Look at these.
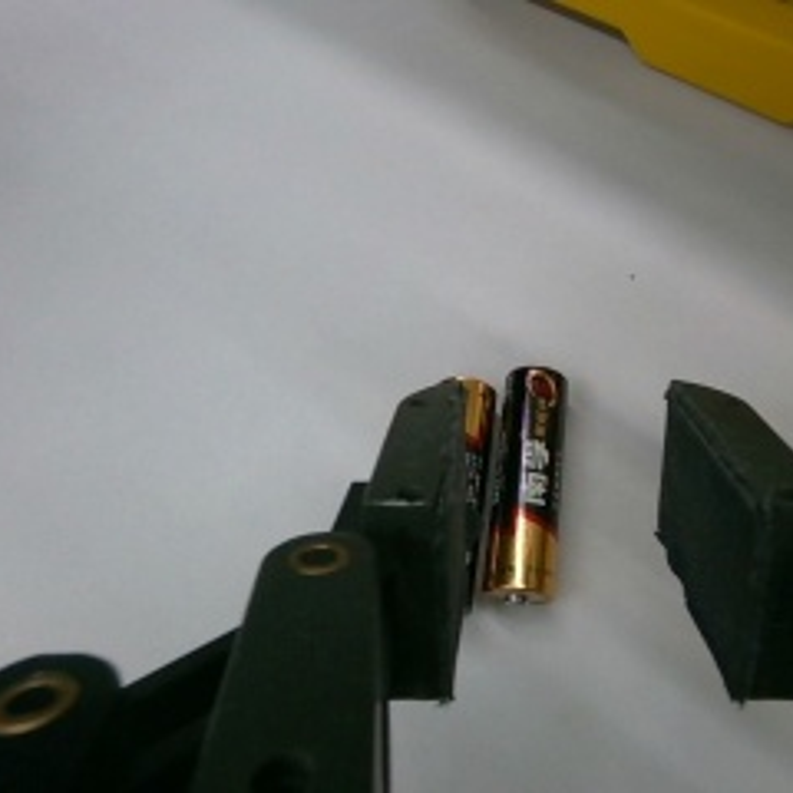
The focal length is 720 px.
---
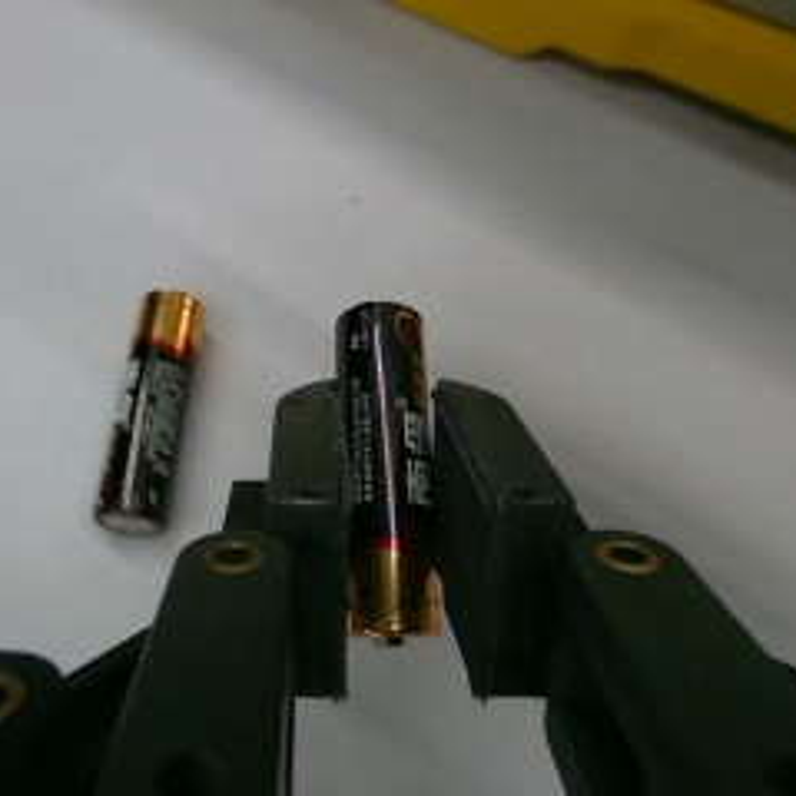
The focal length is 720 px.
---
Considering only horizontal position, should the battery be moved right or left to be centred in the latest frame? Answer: right
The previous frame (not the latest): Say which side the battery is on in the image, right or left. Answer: right
